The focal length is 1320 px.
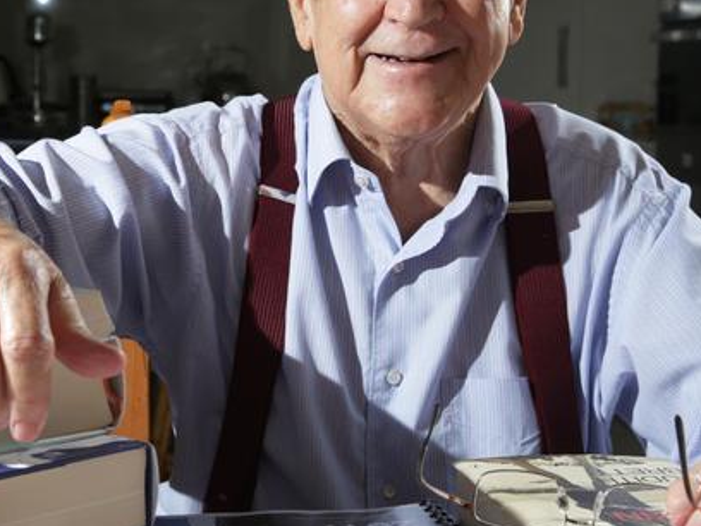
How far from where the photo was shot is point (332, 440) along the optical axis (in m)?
1.24

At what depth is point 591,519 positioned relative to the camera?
827 mm

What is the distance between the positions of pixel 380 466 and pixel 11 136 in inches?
122

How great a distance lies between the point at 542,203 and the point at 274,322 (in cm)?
29

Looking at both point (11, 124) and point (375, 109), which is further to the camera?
point (11, 124)

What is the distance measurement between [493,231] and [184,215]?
30cm

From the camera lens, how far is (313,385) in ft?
4.07

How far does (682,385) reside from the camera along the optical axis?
1220 millimetres

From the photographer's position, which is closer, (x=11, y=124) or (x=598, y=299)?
(x=598, y=299)

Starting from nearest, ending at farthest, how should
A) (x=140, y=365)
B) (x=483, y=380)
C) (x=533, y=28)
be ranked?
(x=483, y=380)
(x=140, y=365)
(x=533, y=28)

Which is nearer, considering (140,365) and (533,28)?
(140,365)

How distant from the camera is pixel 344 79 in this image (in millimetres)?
1301

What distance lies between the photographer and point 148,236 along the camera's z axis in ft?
4.21

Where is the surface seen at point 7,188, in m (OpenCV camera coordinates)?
(-0.30, -0.07, 1.15)

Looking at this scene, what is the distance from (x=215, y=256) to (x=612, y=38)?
4.21m

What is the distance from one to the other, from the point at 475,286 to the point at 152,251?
32 cm

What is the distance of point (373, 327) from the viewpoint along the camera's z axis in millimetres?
1266

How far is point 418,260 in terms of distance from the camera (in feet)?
4.19

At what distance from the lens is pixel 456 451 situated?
4.11 feet

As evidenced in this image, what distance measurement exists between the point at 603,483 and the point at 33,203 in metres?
0.57

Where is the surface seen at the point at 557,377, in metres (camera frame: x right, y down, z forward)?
(0.19, 0.11, 1.24)

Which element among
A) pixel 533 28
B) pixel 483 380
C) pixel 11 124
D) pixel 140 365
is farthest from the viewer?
pixel 533 28

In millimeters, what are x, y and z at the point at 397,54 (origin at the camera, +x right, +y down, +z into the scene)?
(45, -200, 1262)
